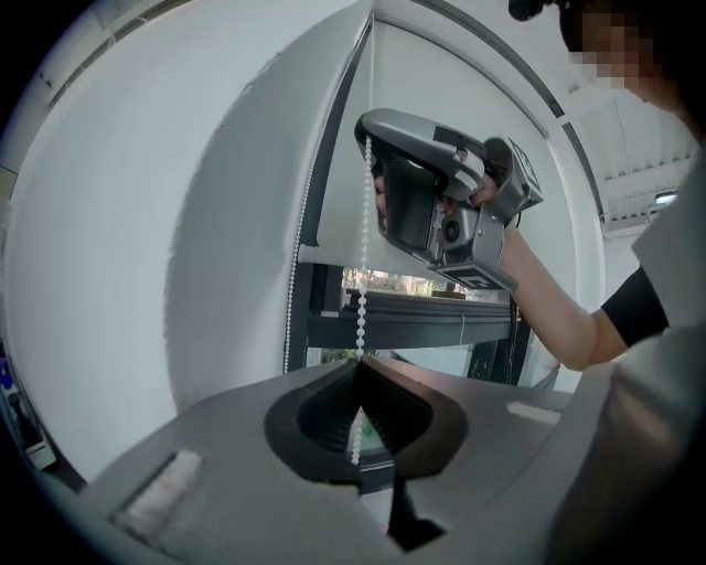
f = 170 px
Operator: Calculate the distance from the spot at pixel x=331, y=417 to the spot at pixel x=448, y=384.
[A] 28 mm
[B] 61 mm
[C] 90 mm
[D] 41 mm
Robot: B
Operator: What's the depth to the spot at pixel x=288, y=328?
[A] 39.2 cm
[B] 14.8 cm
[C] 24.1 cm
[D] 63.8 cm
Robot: C
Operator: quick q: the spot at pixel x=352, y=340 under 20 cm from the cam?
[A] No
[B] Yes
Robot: A
